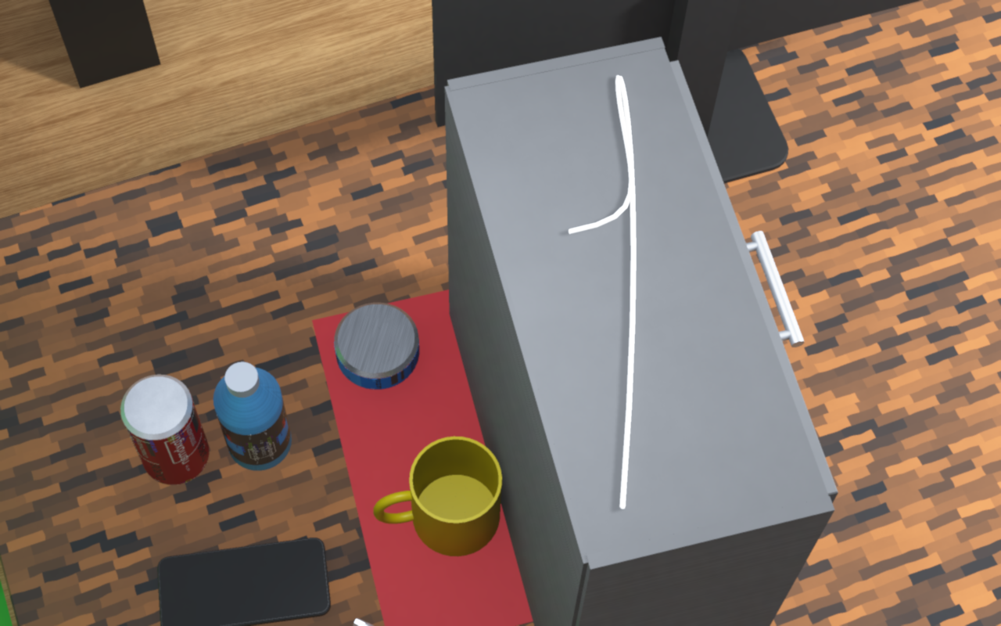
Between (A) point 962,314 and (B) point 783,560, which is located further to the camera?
(A) point 962,314

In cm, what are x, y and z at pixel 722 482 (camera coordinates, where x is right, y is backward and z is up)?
(16.1, -121.1, -12.3)

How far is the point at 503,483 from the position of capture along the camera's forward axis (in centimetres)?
157.5

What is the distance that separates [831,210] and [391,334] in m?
0.497

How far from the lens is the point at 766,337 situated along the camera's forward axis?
1.265 metres

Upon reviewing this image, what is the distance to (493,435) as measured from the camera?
5.135ft

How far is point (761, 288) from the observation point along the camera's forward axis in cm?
129.9

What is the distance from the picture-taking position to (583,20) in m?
1.597

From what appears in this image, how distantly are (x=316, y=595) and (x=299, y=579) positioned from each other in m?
0.023

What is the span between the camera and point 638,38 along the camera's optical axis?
1655mm

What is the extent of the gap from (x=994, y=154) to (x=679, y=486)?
2.627 feet

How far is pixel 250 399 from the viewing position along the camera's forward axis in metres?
1.537

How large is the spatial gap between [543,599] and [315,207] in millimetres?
537

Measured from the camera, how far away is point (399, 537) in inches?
63.61

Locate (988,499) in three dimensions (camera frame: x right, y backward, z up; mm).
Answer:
(480, -1645, -183)

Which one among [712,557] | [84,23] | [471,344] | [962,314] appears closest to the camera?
[712,557]

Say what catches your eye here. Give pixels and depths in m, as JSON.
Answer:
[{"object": "phone", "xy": [245, 584], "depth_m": 1.584}, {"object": "bottle", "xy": [252, 417], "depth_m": 1.547}]
